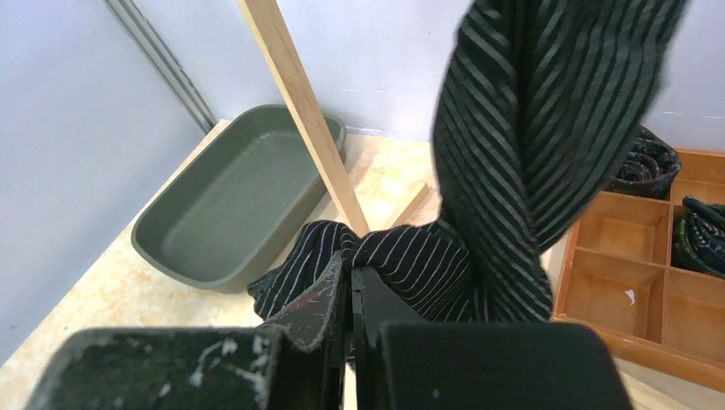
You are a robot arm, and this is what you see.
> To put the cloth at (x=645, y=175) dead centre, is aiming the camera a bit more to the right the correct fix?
yes
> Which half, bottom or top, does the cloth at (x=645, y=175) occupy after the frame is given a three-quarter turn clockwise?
top
